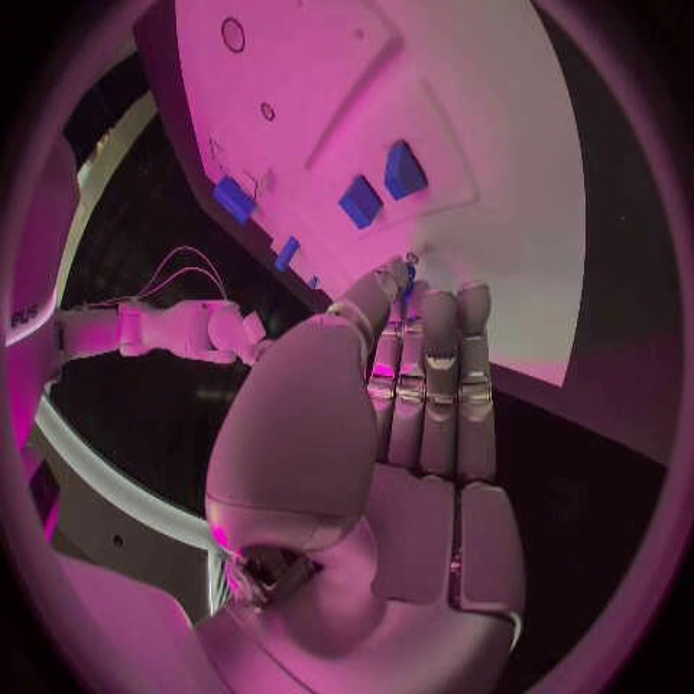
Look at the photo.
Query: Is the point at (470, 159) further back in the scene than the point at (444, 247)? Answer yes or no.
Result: no
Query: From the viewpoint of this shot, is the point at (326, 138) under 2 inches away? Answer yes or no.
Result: no
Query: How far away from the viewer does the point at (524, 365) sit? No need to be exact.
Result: approximately 6 inches
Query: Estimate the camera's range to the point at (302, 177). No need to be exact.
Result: approximately 5 inches
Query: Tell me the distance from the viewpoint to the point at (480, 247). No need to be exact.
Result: approximately 4 inches
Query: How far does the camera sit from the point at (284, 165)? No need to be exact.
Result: approximately 5 inches
